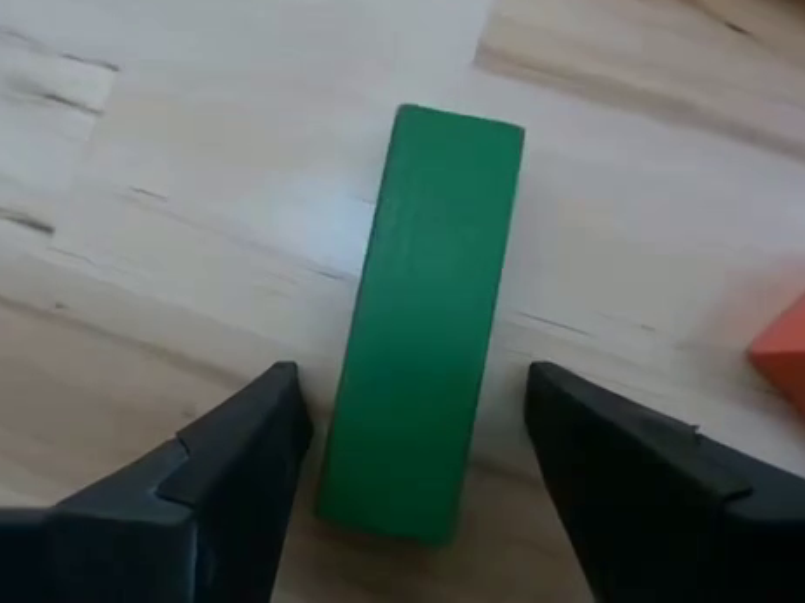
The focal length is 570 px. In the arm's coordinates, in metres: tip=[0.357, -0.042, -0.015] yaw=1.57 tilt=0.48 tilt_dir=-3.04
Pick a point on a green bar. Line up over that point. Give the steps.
Green bar: pixel (426, 331)
Where the gripper would land: (426, 389)
Gap right in the picture ≈ 0.000 m
Gap up in the picture ≈ 0.010 m
Picture right, in the arm's axes = (cos(yaw), sin(yaw)) = (cos(1.57), sin(1.57)) = (0.001, 1.000)
Picture up, in the arm's axes = (-sin(yaw), cos(yaw)) = (-1.000, 0.001)
Move = gap right × picture right + gap up × picture up = 0.000 × (0.001, 1.000) + 0.010 × (-1.000, 0.001) = (-0.010, 0.000) m
Target = tip + move = (0.357, -0.042) + (-0.010, 0.000) = (0.347, -0.042) m
Length of the move = √((-0.010)² + 0.000²) = 0.010 m
Lined up already (within 0.02 m)? 0.010 < 0.02, so yes
